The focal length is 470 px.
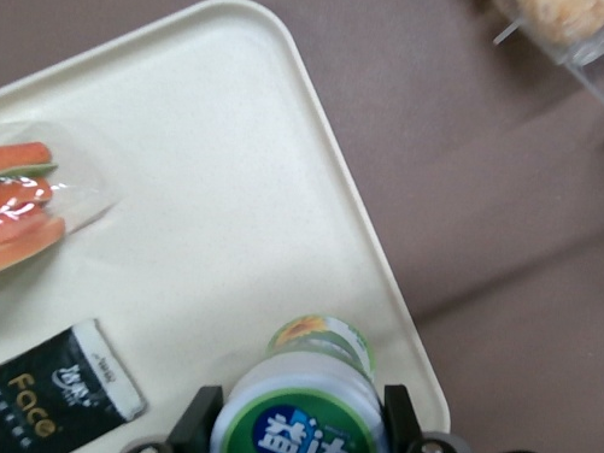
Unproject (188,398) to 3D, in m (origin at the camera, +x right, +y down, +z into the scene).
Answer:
(-0.060, 0.092, 0.250)

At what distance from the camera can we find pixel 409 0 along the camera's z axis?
0.241m

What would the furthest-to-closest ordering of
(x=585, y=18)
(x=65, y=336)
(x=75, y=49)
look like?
(x=75, y=49)
(x=65, y=336)
(x=585, y=18)

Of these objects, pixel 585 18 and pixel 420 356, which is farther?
pixel 420 356

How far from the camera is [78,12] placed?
0.816ft

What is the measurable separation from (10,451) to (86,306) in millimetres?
74

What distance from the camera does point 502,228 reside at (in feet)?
0.797

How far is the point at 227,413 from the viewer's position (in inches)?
5.19

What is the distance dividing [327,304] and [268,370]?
0.111m

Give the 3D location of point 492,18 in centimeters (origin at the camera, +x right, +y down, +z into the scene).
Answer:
(10.0, -10.9, 23.9)

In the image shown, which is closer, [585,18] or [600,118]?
[585,18]

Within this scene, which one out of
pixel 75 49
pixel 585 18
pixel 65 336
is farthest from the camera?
pixel 75 49

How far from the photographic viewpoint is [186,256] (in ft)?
0.814

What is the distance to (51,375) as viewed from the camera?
0.224m

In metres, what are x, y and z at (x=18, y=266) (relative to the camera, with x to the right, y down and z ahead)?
(-0.147, 0.021, 0.251)

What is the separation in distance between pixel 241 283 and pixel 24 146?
0.410 ft

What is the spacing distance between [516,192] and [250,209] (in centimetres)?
14.2

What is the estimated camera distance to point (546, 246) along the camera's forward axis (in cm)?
24.2

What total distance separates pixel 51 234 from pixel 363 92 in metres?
0.173

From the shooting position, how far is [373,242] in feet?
0.779

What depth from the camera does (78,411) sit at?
225 millimetres

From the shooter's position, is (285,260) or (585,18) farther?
(285,260)

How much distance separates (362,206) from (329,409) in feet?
0.415
